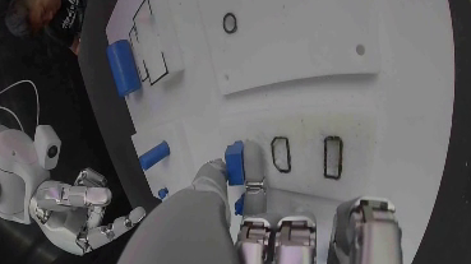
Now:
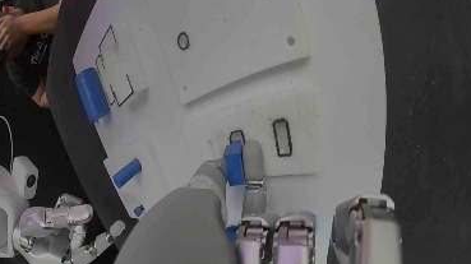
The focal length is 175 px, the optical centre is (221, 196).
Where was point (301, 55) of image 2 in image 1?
[370, 70]
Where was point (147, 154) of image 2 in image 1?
[177, 139]
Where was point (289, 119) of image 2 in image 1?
[344, 138]
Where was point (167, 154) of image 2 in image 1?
[199, 144]
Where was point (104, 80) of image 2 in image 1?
[137, 55]
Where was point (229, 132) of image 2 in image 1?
[272, 136]
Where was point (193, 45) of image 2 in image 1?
[241, 30]
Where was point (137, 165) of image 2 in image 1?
[165, 148]
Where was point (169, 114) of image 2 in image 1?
[205, 101]
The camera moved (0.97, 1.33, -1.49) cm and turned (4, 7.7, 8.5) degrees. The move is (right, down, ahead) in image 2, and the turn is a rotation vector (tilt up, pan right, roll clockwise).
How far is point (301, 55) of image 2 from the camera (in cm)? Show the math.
In image 1: (370, 70)
Lens distortion: too large to triangulate
Depth by eye ≈ 9.2 cm
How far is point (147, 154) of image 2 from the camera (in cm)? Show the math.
In image 1: (177, 139)
Lens distortion: too large to triangulate
Depth by eye ≈ 20.6 cm
